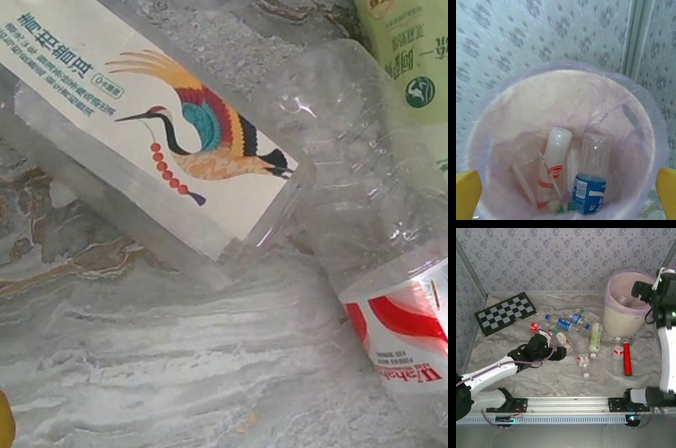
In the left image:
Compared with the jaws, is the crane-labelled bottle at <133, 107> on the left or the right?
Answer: left
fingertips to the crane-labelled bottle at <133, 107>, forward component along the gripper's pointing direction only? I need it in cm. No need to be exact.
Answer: 11 cm more.
